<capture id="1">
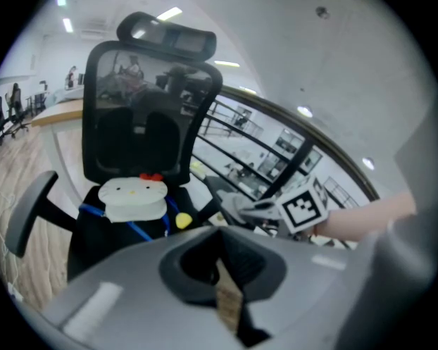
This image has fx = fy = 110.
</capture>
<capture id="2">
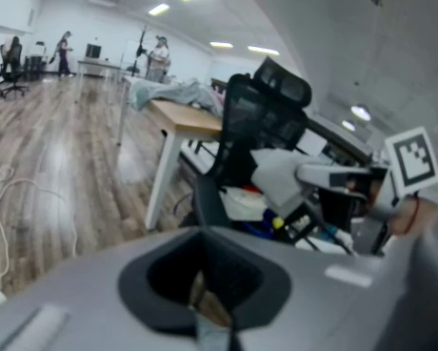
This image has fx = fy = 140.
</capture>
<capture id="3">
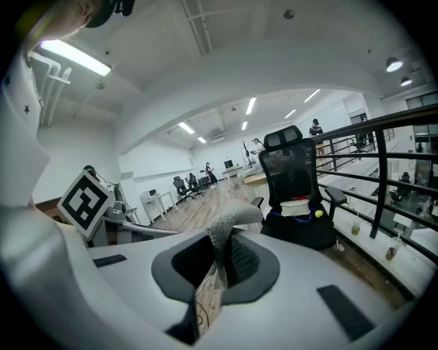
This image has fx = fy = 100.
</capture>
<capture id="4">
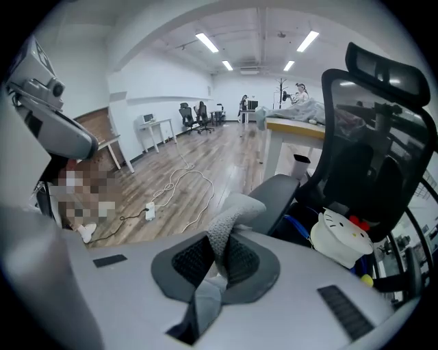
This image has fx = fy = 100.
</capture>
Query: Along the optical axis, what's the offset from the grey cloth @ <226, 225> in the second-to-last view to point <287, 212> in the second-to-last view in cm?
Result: 61.9 cm
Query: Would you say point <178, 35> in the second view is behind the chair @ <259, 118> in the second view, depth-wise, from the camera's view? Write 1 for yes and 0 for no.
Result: 1
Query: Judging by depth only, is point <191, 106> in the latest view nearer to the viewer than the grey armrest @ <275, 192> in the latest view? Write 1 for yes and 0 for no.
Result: 0
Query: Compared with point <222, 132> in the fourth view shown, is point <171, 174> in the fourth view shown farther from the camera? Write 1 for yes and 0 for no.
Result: 0
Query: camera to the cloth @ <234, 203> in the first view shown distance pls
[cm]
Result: 29.1 cm
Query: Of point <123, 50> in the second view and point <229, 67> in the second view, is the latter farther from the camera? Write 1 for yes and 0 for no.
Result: 1
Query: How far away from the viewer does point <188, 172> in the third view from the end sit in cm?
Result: 154.6 cm
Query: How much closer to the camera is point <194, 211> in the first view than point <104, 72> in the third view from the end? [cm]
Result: 267.1 cm
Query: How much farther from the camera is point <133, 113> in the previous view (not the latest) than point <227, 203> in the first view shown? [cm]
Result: 144.3 cm
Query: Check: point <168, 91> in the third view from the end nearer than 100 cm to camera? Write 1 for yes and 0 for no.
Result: 1
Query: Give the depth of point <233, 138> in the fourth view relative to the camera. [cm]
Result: 289.1 cm
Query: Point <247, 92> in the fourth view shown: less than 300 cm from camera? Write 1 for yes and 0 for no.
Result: 0
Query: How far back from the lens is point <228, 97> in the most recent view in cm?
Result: 466.9 cm
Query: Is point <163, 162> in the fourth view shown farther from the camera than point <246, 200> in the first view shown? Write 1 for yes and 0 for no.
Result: 1
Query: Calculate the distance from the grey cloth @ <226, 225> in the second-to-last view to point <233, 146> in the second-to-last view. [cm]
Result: 592.7 cm
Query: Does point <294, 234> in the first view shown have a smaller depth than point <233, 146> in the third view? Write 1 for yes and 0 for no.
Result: 1
